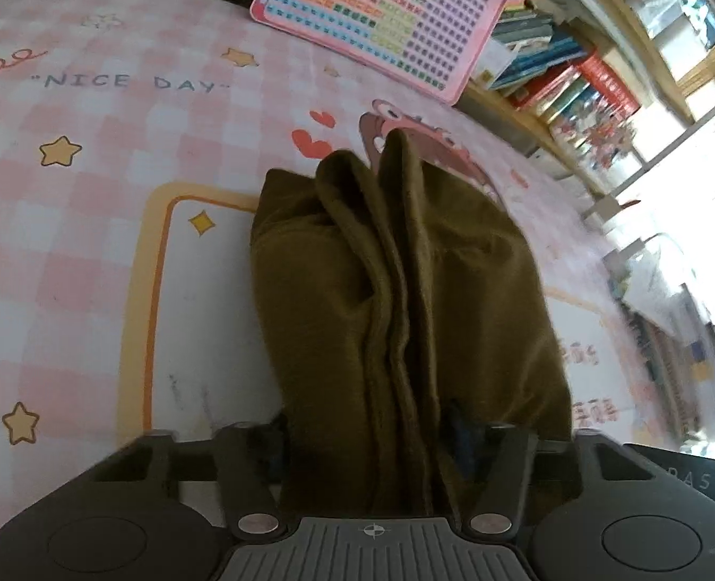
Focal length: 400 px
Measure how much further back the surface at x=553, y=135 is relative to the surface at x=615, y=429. Around 14.8 in
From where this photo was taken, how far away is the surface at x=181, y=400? Around 5.6 in
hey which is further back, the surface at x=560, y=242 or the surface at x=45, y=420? The surface at x=560, y=242
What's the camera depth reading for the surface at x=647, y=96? Around 23.4 in
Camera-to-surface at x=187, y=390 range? Around 5.8 in
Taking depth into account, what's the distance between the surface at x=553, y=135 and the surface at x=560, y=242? Around 13.8 in
